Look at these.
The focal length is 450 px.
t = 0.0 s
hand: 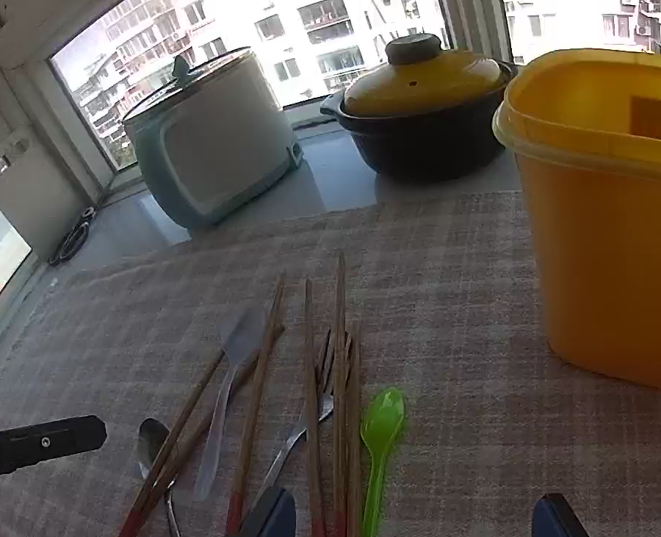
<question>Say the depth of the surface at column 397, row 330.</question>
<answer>I'd estimate 27.7 centimetres.</answer>
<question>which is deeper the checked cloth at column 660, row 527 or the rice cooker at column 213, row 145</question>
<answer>That's the rice cooker.</answer>
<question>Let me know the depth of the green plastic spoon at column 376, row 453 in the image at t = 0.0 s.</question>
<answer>Close to 21.4 centimetres.</answer>
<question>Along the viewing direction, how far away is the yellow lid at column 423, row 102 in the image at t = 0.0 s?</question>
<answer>It's about 34.0 centimetres away.</answer>
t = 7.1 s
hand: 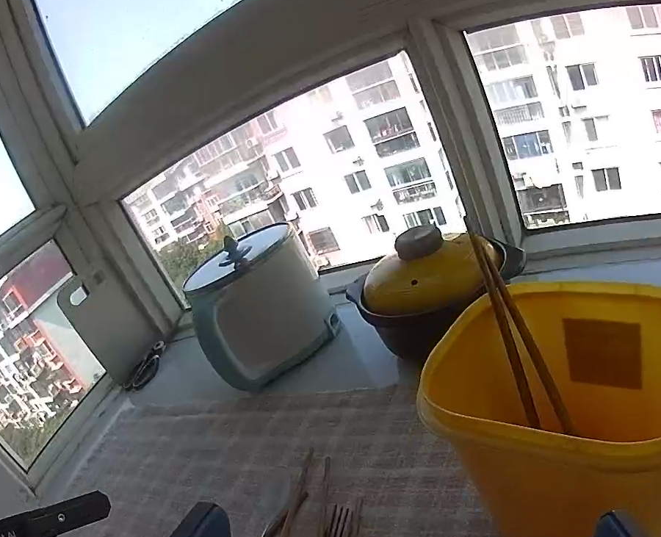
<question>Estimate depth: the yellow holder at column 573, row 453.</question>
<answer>13.7 centimetres from the camera.</answer>
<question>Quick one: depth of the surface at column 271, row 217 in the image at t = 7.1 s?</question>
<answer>74.3 centimetres, roughly.</answer>
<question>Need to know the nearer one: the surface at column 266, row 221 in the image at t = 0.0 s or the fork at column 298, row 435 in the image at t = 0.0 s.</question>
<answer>The closer one is the fork at column 298, row 435 in the image at t = 0.0 s.</answer>
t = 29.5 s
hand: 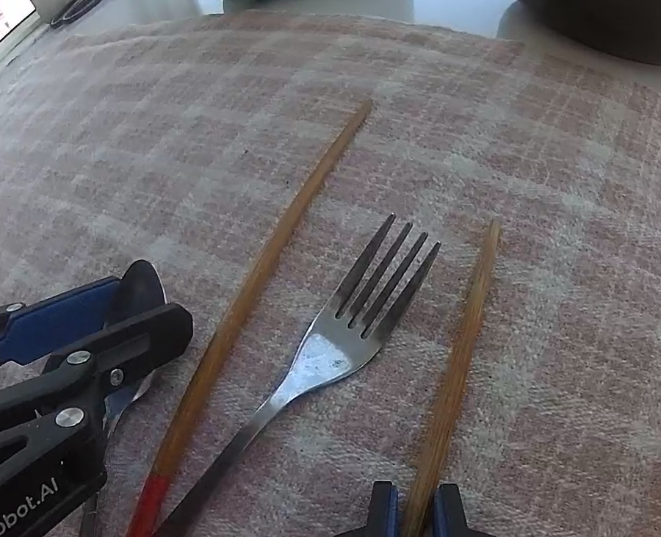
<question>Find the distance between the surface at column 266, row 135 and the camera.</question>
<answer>20.5 centimetres.</answer>
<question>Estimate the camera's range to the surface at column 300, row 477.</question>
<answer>I'd say 12.4 centimetres.</answer>
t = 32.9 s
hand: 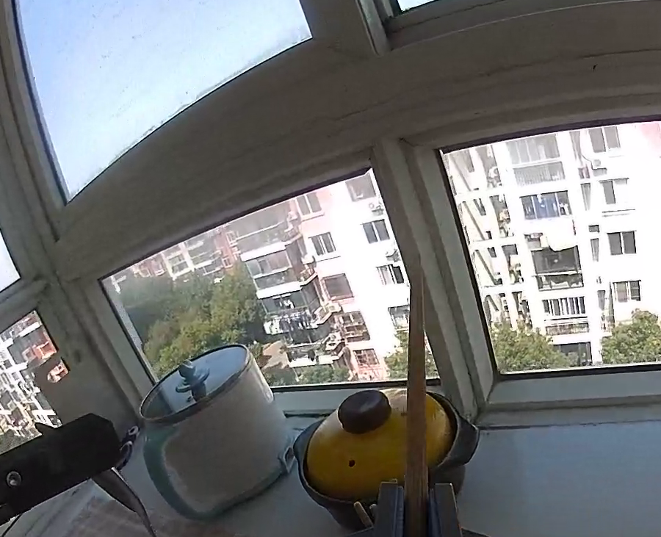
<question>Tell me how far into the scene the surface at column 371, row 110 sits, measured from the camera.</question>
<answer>Around 40.7 centimetres.</answer>
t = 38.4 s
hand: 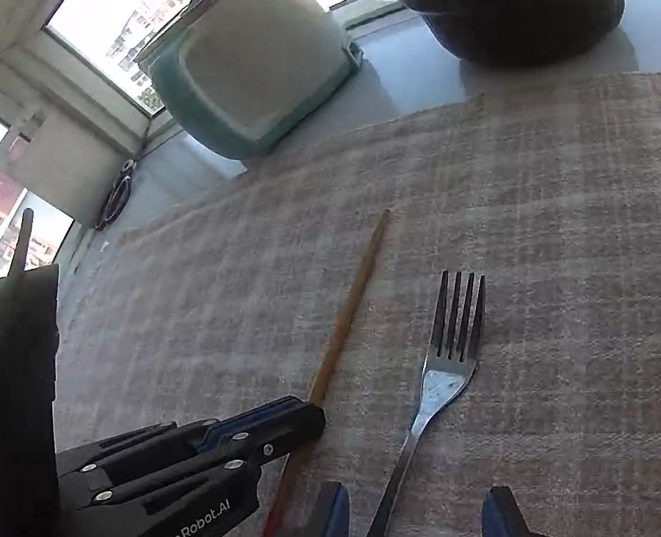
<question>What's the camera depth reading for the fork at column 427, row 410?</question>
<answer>That's 17.8 centimetres.</answer>
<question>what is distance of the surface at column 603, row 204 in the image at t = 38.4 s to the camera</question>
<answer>Estimated at 18.4 centimetres.</answer>
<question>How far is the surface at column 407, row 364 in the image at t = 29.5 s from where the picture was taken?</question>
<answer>13.5 centimetres or so.</answer>
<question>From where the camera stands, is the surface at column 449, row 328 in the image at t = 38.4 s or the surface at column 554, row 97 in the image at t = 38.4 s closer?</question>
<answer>The surface at column 449, row 328 in the image at t = 38.4 s is nearer the lens.</answer>
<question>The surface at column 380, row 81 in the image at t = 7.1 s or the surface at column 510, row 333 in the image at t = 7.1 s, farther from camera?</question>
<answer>The surface at column 380, row 81 in the image at t = 7.1 s is farther.</answer>
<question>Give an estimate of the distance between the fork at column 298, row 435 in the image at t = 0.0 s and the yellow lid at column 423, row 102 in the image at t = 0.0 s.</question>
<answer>26.3 centimetres or so.</answer>
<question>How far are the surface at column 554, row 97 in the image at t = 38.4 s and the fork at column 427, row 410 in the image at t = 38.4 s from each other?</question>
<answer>Just about 20.5 centimetres.</answer>
